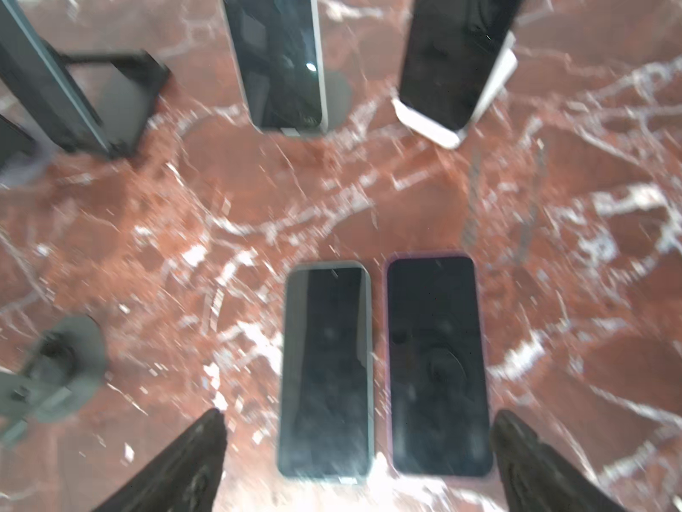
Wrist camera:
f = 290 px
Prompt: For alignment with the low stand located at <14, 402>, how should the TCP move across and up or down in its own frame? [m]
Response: In the end effector's frame, pointing the fingers straight at the low stand located at <14, 402> calls for a shift of 0.235 m left and 0.086 m down.

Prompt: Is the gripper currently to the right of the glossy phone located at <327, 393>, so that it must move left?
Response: yes

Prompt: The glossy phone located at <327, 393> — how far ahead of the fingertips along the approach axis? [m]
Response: Close to 0.091 m.

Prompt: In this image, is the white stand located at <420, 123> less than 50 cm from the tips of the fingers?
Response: yes

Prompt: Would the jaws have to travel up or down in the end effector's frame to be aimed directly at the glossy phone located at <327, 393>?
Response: In the gripper frame, the vertical direction toward the glossy phone located at <327, 393> is down.

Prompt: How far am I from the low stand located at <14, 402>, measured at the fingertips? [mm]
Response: approx 261 mm

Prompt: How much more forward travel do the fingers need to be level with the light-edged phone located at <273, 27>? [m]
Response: About 0.199 m, forward only.

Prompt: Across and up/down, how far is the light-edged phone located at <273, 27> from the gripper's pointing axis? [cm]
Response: Move the gripper 5.7 cm left and 13.4 cm up.

